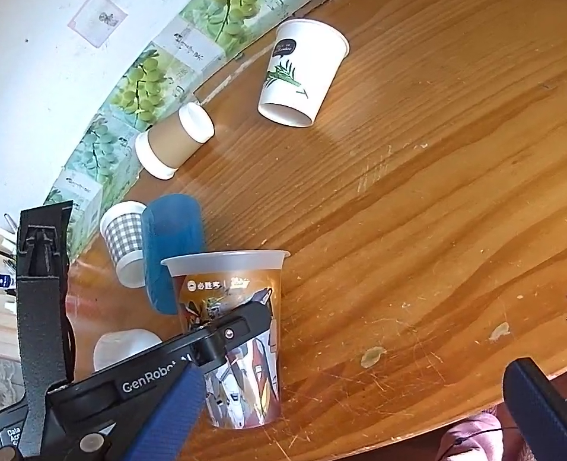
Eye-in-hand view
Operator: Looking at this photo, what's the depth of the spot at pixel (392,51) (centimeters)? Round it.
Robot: 30
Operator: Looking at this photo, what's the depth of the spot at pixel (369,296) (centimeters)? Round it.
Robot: 24
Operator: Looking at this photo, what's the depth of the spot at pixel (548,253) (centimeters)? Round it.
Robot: 17
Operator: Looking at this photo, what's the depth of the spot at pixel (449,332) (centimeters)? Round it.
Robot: 19
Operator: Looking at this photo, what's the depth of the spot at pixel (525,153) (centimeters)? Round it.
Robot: 19
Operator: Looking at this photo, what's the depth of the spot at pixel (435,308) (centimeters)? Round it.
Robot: 20
